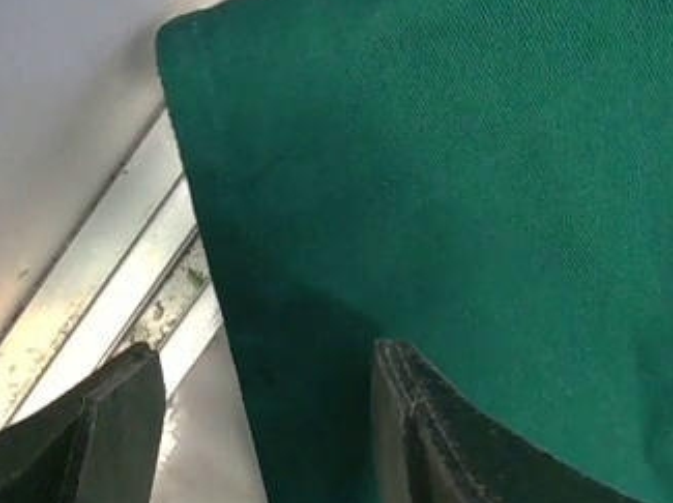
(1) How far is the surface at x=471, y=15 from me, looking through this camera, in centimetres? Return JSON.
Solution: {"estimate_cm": 14.3}
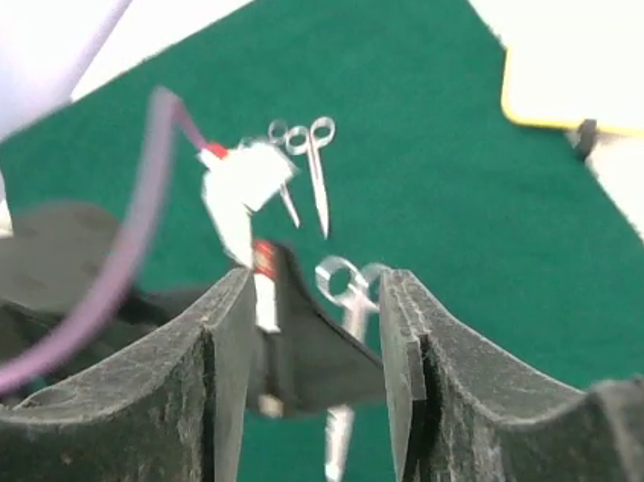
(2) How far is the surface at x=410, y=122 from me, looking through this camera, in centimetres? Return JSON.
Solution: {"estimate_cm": 59.0}
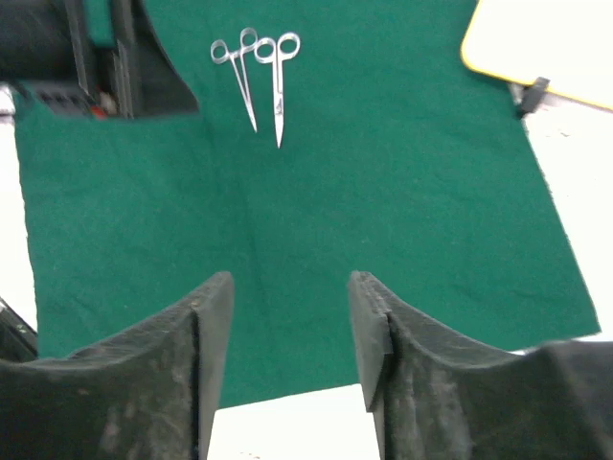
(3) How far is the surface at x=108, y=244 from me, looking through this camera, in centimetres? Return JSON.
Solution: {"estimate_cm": 44.8}
